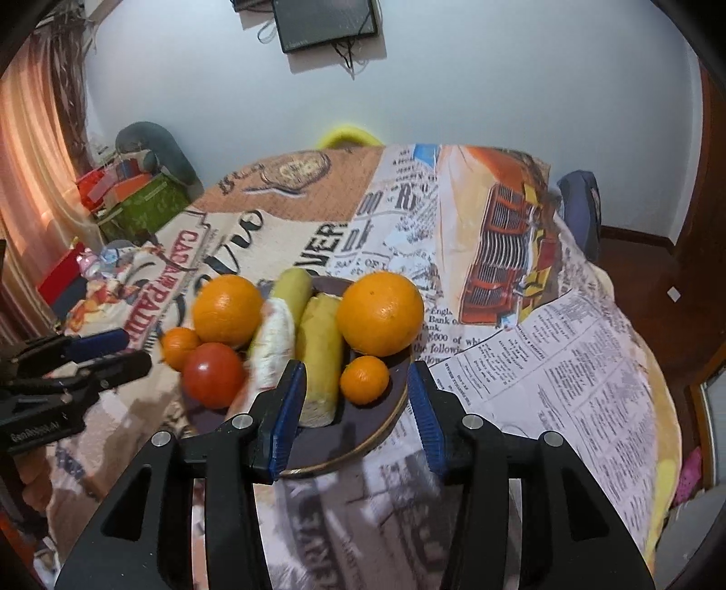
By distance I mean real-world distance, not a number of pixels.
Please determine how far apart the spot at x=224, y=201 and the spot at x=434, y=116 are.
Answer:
96.3 cm or so.
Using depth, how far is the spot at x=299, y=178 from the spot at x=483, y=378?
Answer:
43.7 cm or so.
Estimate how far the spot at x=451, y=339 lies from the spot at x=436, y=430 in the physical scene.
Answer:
approx 14.9 cm
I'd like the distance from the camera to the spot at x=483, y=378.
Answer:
Somewhere near 18.4 cm.
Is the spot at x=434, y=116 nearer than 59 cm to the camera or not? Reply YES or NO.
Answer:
NO
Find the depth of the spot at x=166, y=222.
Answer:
Maybe 124.5 cm.
